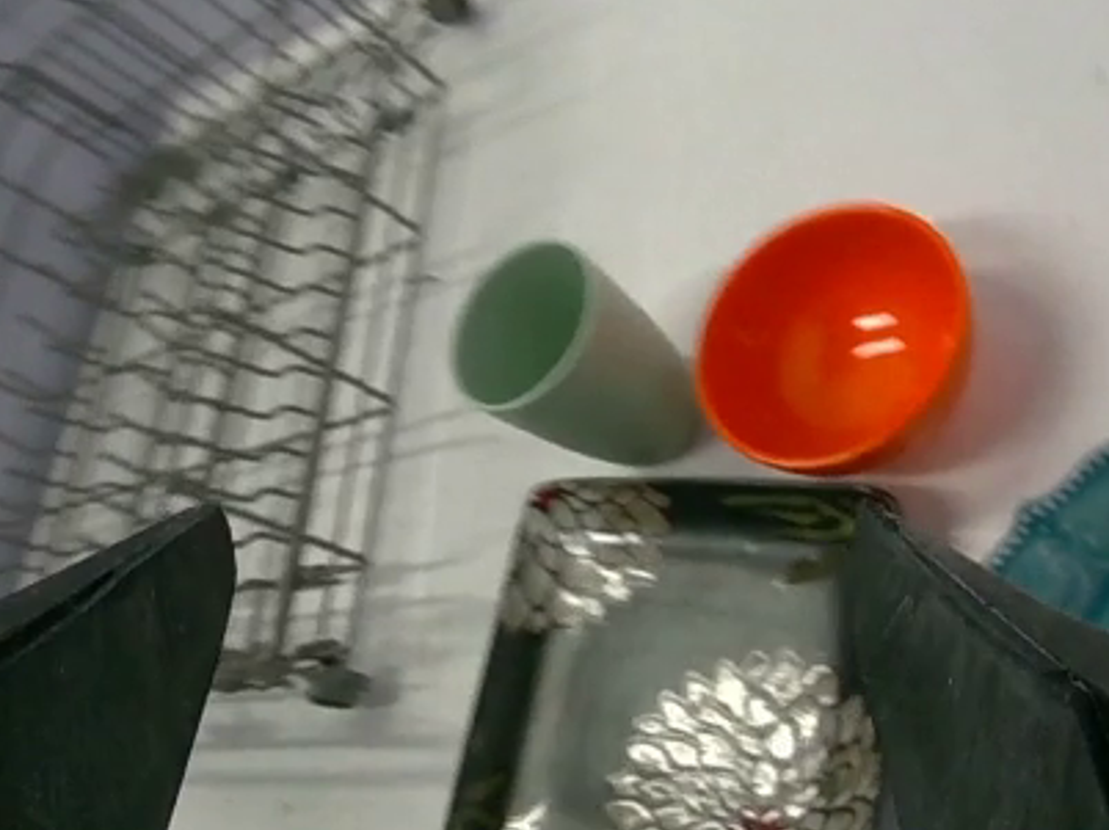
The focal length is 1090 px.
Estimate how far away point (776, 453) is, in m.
0.413
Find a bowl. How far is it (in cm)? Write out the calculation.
Position in the image: (837, 326)
Opposite edges: (728, 441), (937, 233)
Size in pixels = sqrt((937 - 728)^2 + (441 - 233)^2) = 295 px
True size ≈ 10.9 cm
Distance from the camera = focal length * true size / size in pixels = 1090 * 10.9 / 295 = 40.3 cm
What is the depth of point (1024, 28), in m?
0.481
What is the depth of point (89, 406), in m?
0.903
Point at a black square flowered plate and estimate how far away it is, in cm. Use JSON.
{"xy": [666, 792], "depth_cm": 43.2}
